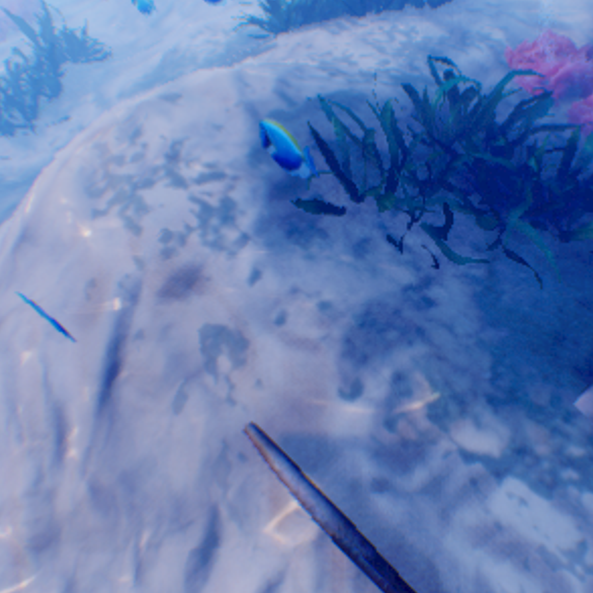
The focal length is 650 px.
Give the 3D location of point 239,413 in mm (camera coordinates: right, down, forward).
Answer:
(-353, 833, 4797)

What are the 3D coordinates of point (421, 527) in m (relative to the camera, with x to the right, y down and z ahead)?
(0.83, 1.47, 4.08)

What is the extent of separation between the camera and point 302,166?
4601 mm

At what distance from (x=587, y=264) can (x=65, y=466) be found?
4576mm

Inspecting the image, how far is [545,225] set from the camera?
5.44m

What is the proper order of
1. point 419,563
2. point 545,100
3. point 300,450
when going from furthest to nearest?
point 545,100 > point 300,450 > point 419,563

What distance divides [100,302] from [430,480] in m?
3.04

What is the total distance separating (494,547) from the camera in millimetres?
3930

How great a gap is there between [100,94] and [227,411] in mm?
10495

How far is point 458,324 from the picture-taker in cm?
494

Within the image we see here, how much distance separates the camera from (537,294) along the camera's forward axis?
16.9 feet

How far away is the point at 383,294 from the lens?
16.8 feet

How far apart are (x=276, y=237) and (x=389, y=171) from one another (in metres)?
1.11

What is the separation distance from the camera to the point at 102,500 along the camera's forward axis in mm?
5064

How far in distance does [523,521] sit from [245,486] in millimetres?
1872

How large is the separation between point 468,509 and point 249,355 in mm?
1932

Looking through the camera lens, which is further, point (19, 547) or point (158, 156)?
point (158, 156)

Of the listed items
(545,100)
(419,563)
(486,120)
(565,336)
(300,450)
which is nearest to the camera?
(419,563)

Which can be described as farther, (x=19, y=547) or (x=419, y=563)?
(x=19, y=547)

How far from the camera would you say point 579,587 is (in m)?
3.73

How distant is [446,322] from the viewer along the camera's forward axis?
16.3 ft

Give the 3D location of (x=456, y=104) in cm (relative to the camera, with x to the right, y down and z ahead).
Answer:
(168, -199, 645)

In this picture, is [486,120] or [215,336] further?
[486,120]
